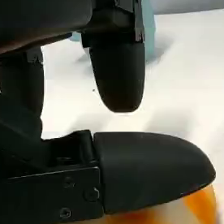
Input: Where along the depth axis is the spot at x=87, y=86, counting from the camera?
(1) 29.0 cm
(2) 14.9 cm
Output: 1
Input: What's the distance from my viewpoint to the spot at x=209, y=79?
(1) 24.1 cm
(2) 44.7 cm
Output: 1
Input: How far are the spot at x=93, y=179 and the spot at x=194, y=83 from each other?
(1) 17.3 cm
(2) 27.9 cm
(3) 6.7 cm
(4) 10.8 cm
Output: 1
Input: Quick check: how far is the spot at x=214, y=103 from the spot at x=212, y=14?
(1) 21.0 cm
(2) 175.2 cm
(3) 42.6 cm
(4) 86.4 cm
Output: 1
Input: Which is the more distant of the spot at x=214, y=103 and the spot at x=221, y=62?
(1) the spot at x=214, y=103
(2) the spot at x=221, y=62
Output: 2
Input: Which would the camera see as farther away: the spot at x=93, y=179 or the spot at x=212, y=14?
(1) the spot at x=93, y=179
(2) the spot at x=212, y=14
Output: 2
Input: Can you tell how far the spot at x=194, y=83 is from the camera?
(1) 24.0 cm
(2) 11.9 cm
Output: 1
